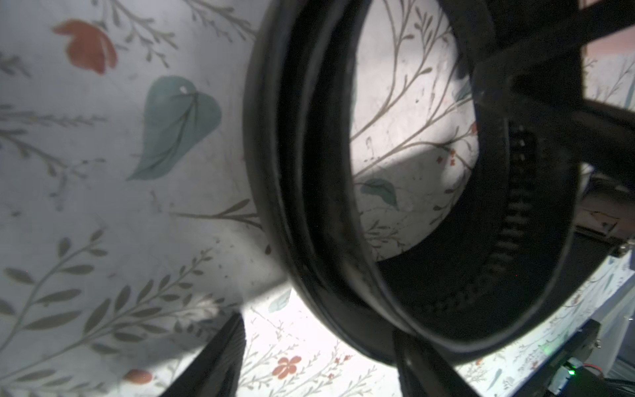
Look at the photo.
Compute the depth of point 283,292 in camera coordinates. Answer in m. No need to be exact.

approximately 0.10 metres

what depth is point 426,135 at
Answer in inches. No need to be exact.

approximately 4 inches

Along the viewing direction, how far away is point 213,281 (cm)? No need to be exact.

approximately 9 centimetres

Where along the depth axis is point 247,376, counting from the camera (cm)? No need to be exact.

approximately 11 centimetres

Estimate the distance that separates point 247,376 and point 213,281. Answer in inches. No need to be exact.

approximately 2 inches

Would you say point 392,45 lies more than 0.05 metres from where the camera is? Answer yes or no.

yes

